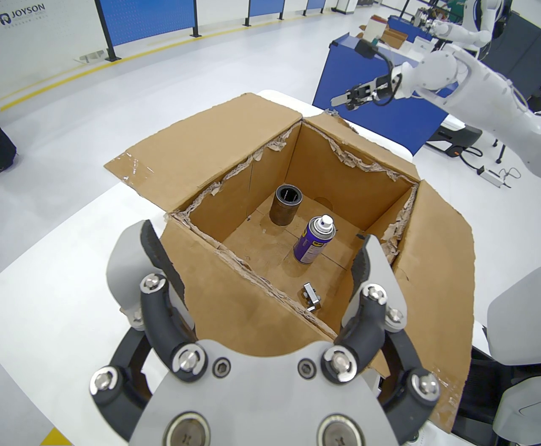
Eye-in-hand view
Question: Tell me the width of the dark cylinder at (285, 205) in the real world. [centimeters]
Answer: About 4.9 cm.

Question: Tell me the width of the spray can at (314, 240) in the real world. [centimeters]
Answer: About 4.0 cm.

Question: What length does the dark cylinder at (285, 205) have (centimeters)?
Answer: About 8.3 cm.

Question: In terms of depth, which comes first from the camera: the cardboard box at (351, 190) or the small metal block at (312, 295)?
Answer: The small metal block.

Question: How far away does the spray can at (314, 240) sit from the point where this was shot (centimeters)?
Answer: About 31.4 cm.

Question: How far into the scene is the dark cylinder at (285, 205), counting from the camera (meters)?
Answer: About 0.360 m.

